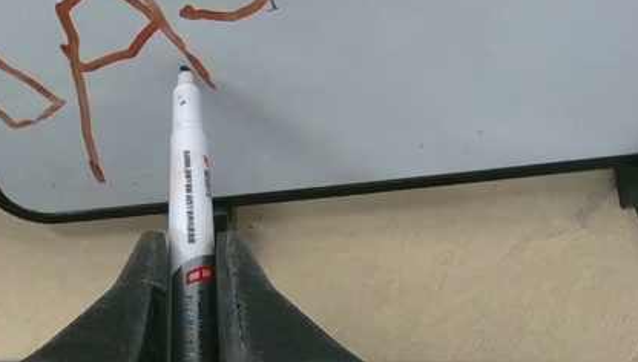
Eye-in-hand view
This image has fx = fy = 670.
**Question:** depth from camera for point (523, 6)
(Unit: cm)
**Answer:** In camera coordinates, point (523, 6) has a depth of 20 centimeters.

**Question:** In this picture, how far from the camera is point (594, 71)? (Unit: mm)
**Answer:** The distance between the lens and point (594, 71) is 216 millimeters.

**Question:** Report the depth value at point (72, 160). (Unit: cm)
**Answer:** From the lens, point (72, 160) is about 22 centimeters away.

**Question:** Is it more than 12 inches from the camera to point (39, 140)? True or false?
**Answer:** False

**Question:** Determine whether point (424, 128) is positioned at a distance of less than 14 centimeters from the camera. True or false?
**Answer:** False

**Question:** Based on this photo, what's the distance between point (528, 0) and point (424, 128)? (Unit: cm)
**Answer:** The distance from point (528, 0) to point (424, 128) is 5 centimeters.

